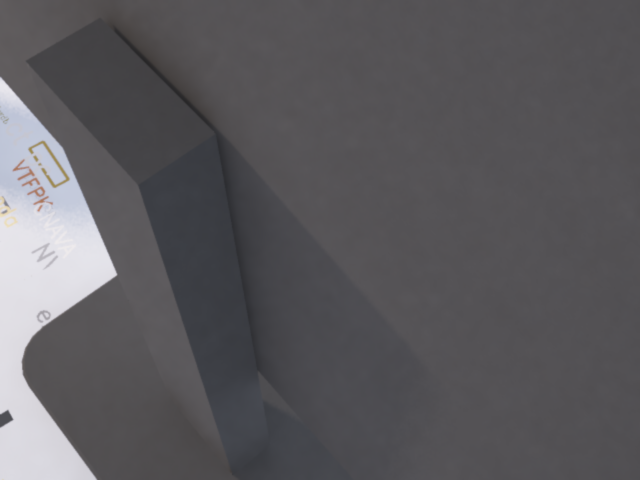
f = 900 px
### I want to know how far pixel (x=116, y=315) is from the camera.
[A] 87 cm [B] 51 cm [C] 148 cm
B

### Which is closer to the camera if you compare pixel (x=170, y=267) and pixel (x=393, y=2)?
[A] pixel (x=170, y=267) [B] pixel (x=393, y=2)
B

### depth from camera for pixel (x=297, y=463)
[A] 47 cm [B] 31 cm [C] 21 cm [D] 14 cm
A

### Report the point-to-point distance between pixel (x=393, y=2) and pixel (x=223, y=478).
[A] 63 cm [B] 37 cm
B

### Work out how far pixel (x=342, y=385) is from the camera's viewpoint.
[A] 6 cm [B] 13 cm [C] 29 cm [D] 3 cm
C

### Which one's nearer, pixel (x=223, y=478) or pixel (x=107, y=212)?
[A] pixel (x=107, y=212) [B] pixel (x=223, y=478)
A

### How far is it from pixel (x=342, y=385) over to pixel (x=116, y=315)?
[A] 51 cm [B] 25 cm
B

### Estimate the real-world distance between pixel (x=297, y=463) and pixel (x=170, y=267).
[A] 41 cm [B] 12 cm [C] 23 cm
C

